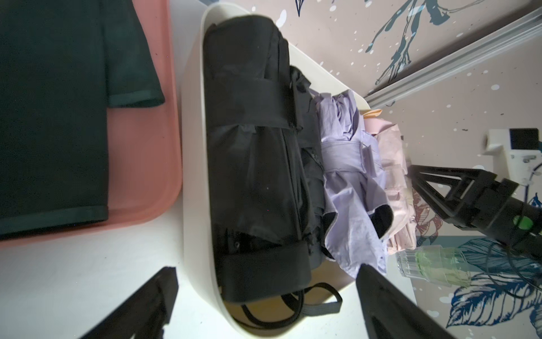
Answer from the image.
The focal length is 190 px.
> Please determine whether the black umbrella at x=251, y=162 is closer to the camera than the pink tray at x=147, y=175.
yep
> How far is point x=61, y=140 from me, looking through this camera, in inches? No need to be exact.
approx. 5 in
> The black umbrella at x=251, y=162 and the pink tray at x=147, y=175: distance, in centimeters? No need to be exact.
approx. 10 cm
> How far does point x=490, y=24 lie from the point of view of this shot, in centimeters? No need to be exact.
approx. 47 cm
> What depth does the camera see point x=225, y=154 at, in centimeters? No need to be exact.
approx. 12 cm
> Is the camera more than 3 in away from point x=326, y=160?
yep
